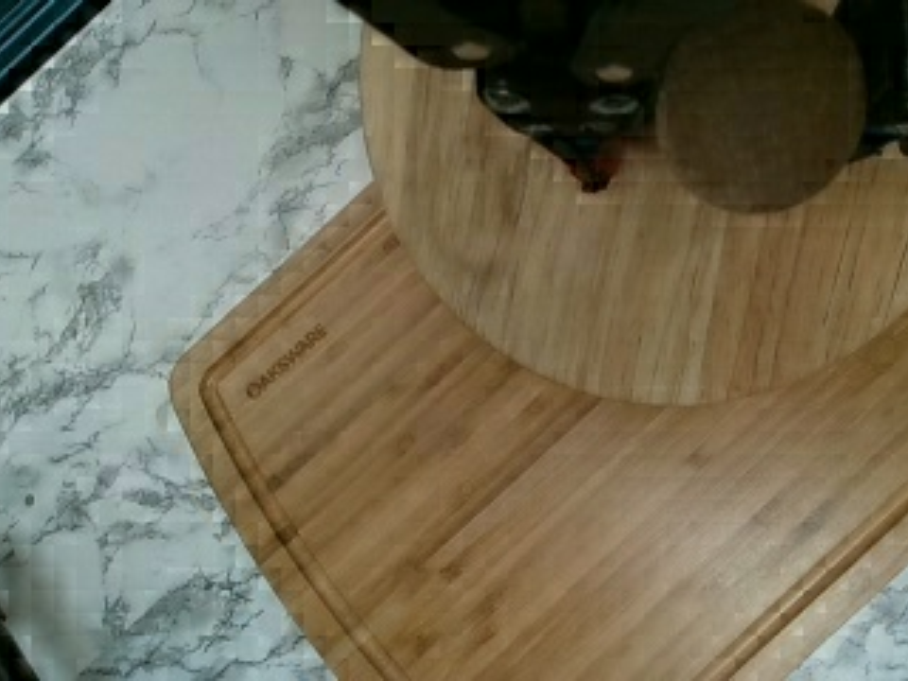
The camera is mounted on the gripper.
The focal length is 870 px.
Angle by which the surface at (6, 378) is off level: 0°
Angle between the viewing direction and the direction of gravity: 19°
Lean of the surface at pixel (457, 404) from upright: 89°
